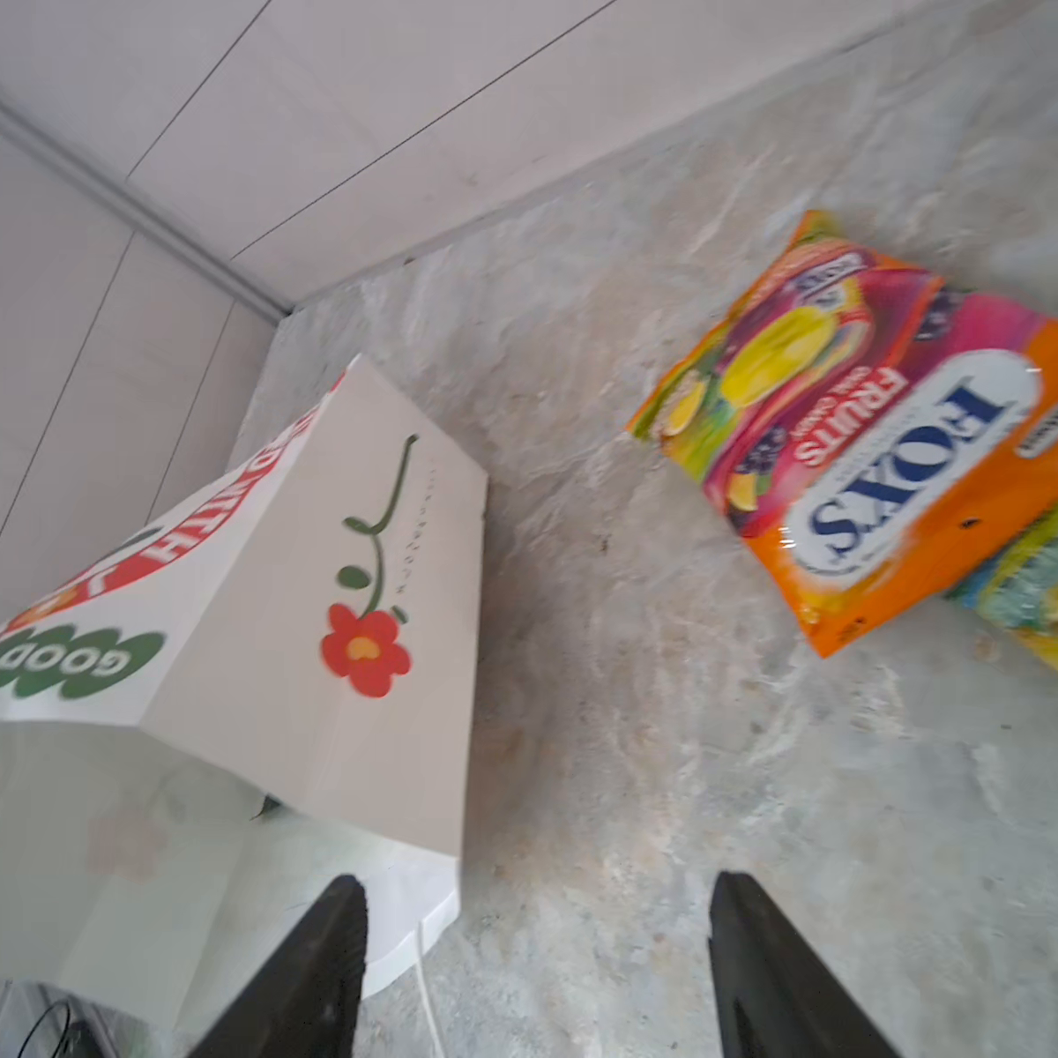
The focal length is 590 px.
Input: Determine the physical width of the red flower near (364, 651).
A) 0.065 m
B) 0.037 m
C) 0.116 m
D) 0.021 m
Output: B)
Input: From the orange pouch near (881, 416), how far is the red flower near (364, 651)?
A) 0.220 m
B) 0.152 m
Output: A)
